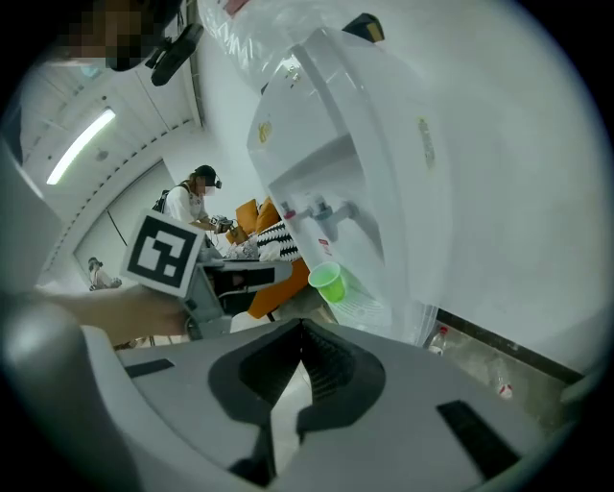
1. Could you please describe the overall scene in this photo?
This is a fisheye view from a gripper, with its grey and black jaws at the bottom and a square black-and-white marker on the left. A white water dispenser with taps stands against a pale wall, with a green cup by its lower ledge. In the background, a person in a dark cap stands near some orange furniture under a bright ceiling light.
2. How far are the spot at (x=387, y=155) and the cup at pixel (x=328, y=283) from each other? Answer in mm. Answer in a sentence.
Going straight from the spot at (x=387, y=155) to the cup at pixel (x=328, y=283) covers 248 millimeters.
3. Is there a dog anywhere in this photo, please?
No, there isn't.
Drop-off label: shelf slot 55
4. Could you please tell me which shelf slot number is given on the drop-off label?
The drop-off label gives shelf slot 55.
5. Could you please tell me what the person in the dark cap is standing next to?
Orange furniture
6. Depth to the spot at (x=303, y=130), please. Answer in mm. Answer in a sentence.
Looking through the camera, the spot at (x=303, y=130) is about 126 millimeters away.
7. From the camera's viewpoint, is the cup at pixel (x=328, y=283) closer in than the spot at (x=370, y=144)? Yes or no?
no
